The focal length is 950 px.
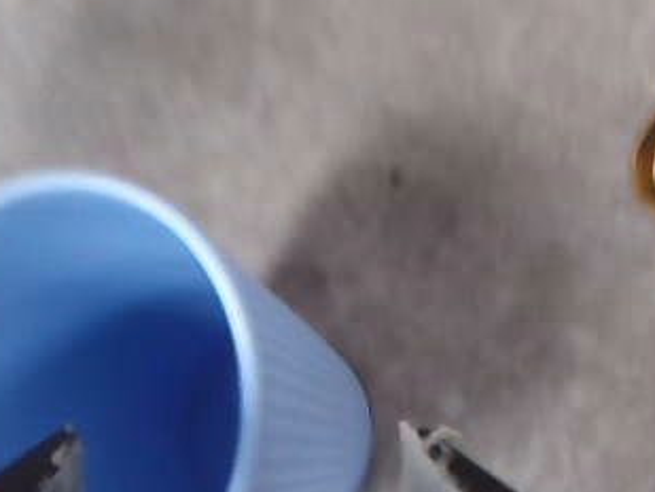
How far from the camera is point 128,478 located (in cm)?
22.4

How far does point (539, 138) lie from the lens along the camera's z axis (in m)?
0.25

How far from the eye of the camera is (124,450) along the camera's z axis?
0.23 meters

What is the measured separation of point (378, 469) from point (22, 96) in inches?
6.53

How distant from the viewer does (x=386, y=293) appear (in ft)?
0.83

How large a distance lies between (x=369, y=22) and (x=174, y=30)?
2.44 inches

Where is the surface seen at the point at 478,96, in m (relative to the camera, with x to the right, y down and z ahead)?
(0.040, -0.040, 0.258)

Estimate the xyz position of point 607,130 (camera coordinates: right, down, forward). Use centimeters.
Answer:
(6.9, -2.9, 24.6)

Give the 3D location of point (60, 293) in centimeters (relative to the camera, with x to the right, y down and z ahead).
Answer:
(-5.5, 1.0, 19.3)

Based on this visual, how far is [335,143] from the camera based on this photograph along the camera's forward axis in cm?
26.8

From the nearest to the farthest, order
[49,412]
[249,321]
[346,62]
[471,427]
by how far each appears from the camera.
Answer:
1. [249,321]
2. [49,412]
3. [471,427]
4. [346,62]

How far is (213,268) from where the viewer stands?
14.5cm

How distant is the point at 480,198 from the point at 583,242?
1.11 inches

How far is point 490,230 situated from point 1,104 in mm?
165

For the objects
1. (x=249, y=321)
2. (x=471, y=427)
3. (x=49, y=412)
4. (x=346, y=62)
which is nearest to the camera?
(x=249, y=321)

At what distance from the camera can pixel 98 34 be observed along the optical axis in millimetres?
301

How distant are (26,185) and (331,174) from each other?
115 mm

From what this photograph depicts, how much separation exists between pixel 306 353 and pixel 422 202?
8.4cm

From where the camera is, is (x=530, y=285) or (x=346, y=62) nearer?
(x=530, y=285)

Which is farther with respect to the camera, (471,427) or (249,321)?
(471,427)

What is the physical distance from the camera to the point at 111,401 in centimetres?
22.4

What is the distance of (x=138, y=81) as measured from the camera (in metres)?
0.29
